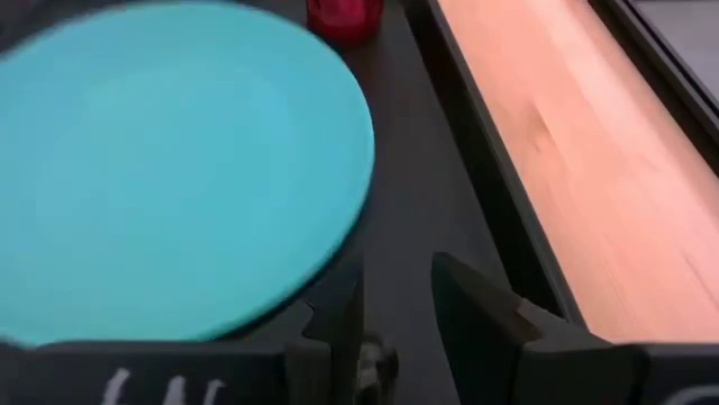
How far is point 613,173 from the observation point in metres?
0.26

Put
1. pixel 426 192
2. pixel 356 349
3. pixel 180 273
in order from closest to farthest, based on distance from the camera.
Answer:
1. pixel 356 349
2. pixel 180 273
3. pixel 426 192

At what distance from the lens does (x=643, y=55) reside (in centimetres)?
30.9

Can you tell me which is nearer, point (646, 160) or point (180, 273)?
point (180, 273)

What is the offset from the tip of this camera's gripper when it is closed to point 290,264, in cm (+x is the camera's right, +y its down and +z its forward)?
(-4.9, 1.4, 8.8)

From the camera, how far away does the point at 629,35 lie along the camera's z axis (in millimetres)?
319

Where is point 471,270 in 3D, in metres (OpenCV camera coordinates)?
(0.027, 0.016, 0.090)

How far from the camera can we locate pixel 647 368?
0.115 feet

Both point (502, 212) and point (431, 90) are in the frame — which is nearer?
point (502, 212)

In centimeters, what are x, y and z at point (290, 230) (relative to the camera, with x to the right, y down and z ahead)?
(-4.0, 1.5, 20.9)

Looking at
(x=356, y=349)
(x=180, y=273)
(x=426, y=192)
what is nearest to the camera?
(x=356, y=349)

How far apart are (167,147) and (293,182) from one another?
0.279 feet

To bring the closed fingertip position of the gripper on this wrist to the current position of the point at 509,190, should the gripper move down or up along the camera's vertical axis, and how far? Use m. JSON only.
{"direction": "up", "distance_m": 0.026}

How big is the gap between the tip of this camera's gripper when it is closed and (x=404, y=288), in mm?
102

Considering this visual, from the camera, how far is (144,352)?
0.115ft

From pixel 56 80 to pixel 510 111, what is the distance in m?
0.31

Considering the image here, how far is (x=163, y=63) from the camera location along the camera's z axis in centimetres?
25.1

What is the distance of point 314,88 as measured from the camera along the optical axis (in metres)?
0.24

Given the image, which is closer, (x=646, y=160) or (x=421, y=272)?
(x=421, y=272)

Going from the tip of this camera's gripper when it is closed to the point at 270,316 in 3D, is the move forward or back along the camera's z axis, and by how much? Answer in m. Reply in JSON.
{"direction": "forward", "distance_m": 0.076}

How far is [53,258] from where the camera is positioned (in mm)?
187

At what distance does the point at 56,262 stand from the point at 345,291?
0.19 m

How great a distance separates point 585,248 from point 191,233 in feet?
0.78

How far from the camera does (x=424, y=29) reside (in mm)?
293

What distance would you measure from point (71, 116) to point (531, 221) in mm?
285

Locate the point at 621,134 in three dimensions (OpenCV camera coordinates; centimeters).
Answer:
(19.8, -5.3, 27.4)

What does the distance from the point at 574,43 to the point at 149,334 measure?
0.39 m
